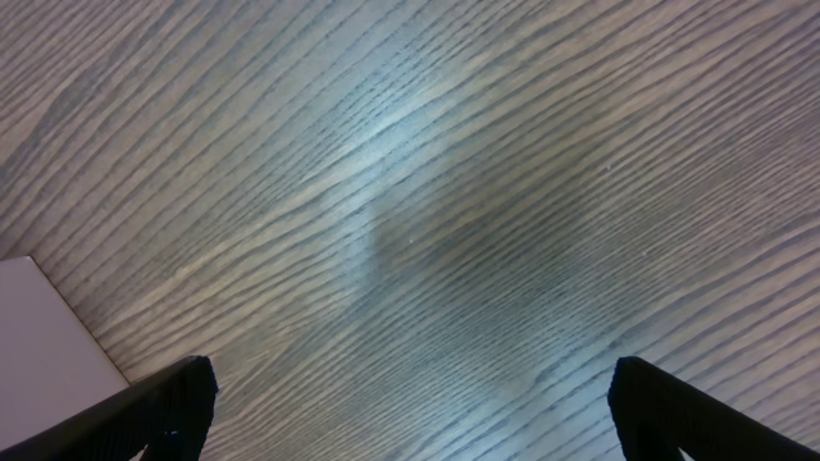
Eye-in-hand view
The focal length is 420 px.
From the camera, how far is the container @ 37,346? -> roughly 8.8 inches
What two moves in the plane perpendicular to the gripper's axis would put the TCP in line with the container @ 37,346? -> 7.9 inches left, then 3.2 inches down
